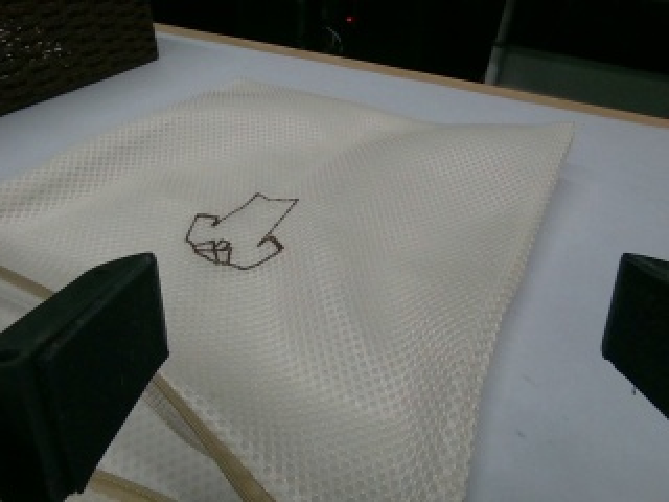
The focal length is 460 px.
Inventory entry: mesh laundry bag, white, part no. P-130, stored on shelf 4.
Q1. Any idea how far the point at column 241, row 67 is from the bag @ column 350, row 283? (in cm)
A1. 33.8 cm.

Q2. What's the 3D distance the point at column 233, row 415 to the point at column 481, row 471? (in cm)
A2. 9.1 cm.

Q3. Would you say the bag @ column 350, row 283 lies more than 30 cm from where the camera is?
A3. Nope.

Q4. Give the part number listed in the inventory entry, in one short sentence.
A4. The part number listed is P-130.

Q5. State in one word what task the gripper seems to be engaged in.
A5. Grasping

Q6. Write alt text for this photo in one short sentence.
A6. A white mesh bag with a dark line drawing lies on a pale table between two dark gripper fingers.

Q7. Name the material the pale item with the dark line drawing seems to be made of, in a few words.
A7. White mesh fabric

